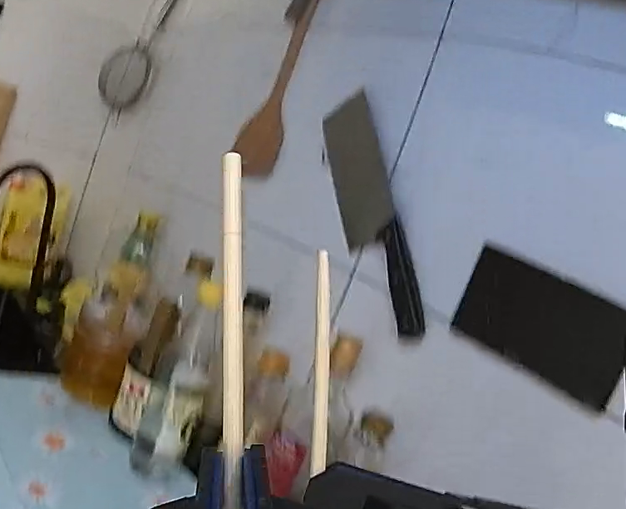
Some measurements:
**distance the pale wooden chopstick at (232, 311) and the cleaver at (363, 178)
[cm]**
approx. 45.0 cm

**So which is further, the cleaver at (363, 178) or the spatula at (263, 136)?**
the spatula

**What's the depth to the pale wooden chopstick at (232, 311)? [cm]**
approx. 14.0 cm

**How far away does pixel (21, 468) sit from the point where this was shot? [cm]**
approx. 45.1 cm

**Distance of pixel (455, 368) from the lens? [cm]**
approx. 47.2 cm

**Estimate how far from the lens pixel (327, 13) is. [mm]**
approx. 679 mm

